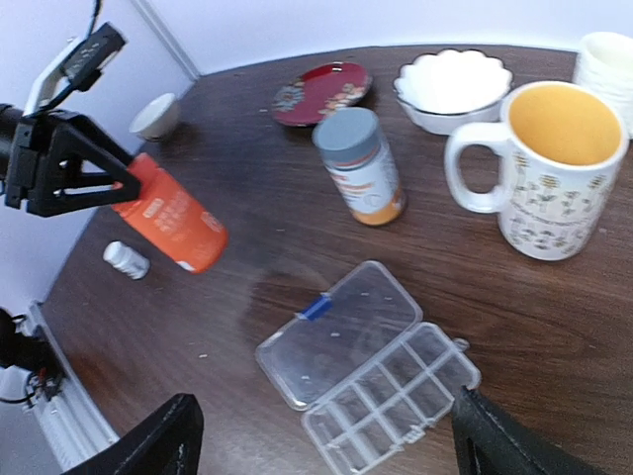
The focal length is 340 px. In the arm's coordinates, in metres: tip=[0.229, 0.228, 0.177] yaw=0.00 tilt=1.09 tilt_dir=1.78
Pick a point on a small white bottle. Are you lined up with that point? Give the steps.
Small white bottle: at (122, 256)
Spot straight below the gripper: (410, 429)
Gap right in the picture ≈ -0.340 m
Gap up in the picture ≈ 0.206 m
Picture right, in the arm's axes = (cos(yaw), sin(yaw)) = (cos(0.00), sin(0.00)) = (1.000, 0.000)
Picture up, in the arm's axes = (-sin(yaw), cos(yaw)) = (0.000, 1.000)
Move = gap right · picture right + gap up · picture up = -0.340 · (1.000, 0.000) + 0.206 · (0.000, 1.000) = (-0.340, 0.206) m
Target = tip + move = (0.229, 0.228) + (-0.340, 0.206) = (-0.111, 0.434) m
Length of the move = √((-0.340)² + 0.206²) = 0.398 m
Lined up (within 0.02 m)? 0.398 ≥ 0.02, so no
